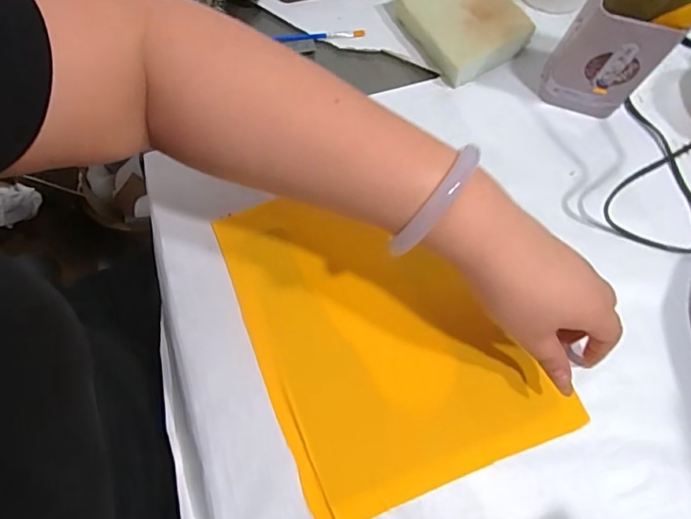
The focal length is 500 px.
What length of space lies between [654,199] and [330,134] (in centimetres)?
32.4

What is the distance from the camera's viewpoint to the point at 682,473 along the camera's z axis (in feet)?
1.28

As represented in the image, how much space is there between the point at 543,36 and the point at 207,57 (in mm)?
402

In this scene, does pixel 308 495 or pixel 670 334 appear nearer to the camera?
pixel 308 495

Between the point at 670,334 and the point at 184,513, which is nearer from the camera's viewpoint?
the point at 184,513

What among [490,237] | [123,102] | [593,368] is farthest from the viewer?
[593,368]

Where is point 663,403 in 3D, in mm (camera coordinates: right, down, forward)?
(242, 108, 408)

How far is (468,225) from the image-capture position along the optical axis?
29.2 centimetres

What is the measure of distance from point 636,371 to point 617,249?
0.10 metres

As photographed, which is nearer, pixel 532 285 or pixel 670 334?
pixel 532 285

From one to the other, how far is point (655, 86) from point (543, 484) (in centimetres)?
39.3

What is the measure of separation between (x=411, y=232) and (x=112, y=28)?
7.87 inches

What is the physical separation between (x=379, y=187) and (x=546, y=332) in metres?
0.14

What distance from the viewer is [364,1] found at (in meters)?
0.52

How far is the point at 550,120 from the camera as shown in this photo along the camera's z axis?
48.4 centimetres

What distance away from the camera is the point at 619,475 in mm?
387

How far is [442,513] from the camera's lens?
1.214 feet

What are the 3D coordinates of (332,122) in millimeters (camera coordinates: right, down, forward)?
(-8, -79, 280)

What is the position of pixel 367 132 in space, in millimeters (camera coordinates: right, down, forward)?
(12, -75, 285)

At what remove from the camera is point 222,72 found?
0.26 metres

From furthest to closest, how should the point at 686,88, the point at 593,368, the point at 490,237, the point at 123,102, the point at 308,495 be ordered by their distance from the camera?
1. the point at 686,88
2. the point at 593,368
3. the point at 308,495
4. the point at 490,237
5. the point at 123,102

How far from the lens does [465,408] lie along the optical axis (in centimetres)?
39.5

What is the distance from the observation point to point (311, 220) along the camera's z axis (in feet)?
1.40
